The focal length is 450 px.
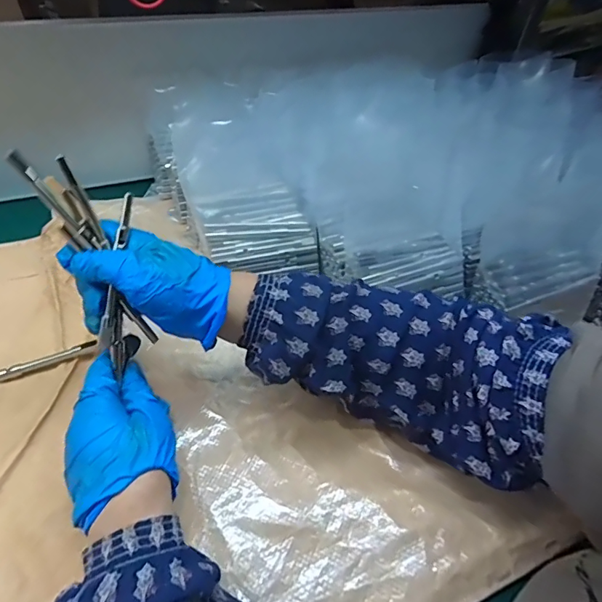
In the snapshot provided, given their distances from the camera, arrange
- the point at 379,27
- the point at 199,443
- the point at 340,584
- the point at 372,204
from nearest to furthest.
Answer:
the point at 340,584
the point at 199,443
the point at 372,204
the point at 379,27

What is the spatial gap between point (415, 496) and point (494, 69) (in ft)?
2.02

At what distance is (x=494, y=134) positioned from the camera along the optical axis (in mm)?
527

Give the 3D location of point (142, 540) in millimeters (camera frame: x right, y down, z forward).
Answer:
(-91, 132, 275)

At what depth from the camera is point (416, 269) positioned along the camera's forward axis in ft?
1.46

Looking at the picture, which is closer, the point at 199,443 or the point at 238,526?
the point at 238,526

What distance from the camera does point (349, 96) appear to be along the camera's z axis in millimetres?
580

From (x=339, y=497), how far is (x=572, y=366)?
0.18 m

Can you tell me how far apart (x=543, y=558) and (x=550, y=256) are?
0.885ft

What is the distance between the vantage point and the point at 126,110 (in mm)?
550

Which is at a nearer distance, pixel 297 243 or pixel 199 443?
pixel 199 443

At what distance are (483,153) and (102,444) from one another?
1.537 ft

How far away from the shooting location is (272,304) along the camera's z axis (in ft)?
1.10

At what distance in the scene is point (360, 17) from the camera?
22.81 inches

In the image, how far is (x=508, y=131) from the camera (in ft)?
1.74

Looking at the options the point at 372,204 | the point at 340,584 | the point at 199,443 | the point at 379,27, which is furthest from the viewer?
the point at 379,27

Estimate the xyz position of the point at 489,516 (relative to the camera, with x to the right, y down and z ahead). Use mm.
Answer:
(134, 150, 366)

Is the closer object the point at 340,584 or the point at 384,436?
the point at 340,584

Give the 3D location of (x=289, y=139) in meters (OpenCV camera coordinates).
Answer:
(-0.015, -0.202, 0.533)

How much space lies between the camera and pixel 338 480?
37.4 centimetres

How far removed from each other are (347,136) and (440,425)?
1.139 feet

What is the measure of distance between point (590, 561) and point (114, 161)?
2.057 ft

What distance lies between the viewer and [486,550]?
0.35 meters
